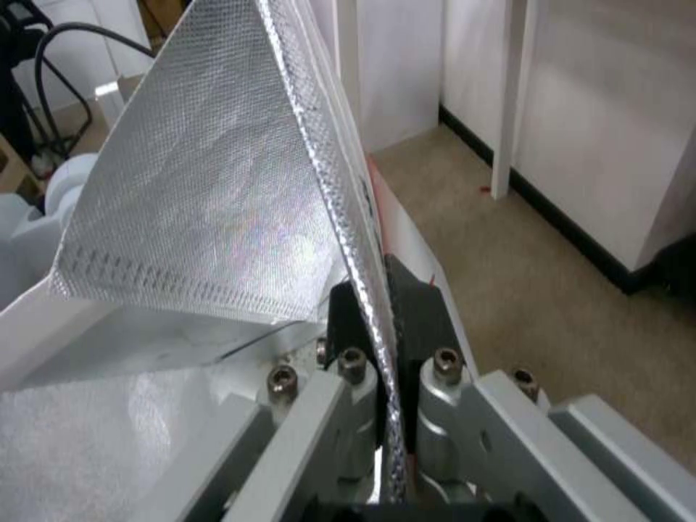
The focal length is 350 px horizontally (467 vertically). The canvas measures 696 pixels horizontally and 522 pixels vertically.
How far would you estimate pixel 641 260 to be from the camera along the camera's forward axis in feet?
2.835

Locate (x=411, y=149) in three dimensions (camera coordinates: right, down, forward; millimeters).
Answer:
(253, -342, 1439)

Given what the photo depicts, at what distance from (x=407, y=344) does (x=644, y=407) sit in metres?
0.908

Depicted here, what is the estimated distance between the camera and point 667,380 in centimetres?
76.1

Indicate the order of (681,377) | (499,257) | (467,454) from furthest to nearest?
(499,257)
(681,377)
(467,454)

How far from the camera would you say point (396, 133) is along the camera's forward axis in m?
1.485

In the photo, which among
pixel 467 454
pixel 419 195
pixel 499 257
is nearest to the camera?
pixel 467 454

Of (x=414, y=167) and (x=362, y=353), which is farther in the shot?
(x=414, y=167)

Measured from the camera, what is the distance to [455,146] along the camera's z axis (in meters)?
1.401

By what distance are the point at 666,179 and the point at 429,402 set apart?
949mm

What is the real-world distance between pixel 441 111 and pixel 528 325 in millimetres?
892

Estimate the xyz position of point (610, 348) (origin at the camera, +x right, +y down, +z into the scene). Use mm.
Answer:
(618, 155, 823)

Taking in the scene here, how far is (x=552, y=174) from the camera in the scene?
1036mm

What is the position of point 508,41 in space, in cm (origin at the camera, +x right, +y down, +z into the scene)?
(42.7, -44.3, 93.5)

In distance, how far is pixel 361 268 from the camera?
0.316 feet

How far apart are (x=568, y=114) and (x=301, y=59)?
105.2 cm

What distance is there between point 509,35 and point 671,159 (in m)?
0.433

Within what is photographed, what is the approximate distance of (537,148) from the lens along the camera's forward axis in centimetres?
106.8

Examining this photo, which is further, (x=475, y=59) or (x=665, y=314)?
(x=475, y=59)

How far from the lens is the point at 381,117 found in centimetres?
142.0

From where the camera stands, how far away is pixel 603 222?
36.22 inches

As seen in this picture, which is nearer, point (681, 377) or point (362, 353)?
point (362, 353)

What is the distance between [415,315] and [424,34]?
4.609ft
